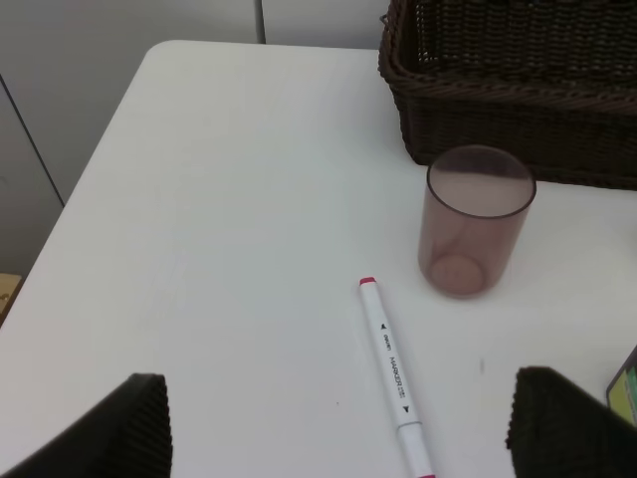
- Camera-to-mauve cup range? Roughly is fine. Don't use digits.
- three hundred forty-three millimetres
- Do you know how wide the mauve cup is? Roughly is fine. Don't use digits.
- fifty-nine millimetres
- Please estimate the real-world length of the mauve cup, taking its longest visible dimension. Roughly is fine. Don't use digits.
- one hundred one millimetres
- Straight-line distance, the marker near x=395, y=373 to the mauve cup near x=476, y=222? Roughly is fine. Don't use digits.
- one hundred millimetres
